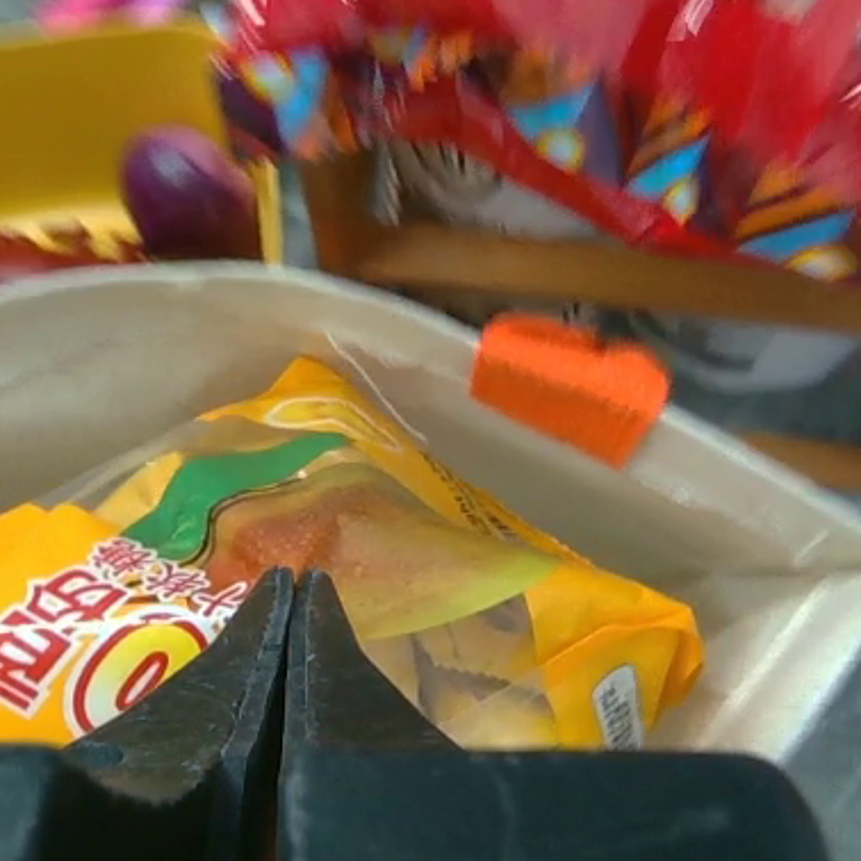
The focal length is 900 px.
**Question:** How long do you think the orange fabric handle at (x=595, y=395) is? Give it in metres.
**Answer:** 0.039 metres

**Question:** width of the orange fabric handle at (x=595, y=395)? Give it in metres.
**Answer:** 0.023 metres

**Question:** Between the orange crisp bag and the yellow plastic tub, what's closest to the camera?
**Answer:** the orange crisp bag

